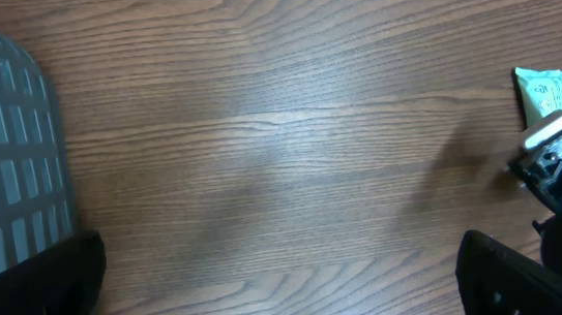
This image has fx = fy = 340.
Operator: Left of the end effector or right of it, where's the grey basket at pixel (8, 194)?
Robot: left
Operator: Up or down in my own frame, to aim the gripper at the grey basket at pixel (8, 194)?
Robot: down
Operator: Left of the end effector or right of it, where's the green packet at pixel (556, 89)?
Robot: right
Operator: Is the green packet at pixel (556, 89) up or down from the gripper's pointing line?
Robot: down
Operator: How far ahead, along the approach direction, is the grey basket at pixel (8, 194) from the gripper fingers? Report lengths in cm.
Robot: 9.0 cm
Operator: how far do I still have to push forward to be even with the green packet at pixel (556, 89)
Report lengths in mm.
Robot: 275 mm
